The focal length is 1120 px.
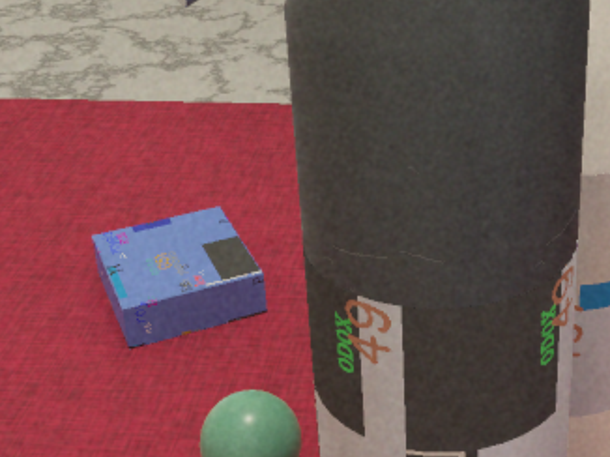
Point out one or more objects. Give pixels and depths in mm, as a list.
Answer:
- bottle (440, 210): 303 mm
- ball (251, 442): 459 mm

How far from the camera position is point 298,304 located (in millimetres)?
606

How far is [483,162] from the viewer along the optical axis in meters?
0.296

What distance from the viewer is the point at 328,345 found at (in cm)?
35.1

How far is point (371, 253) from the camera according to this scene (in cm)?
31.7

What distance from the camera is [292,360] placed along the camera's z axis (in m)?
0.563

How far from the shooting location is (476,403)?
1.103ft

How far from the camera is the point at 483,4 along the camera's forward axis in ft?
0.919
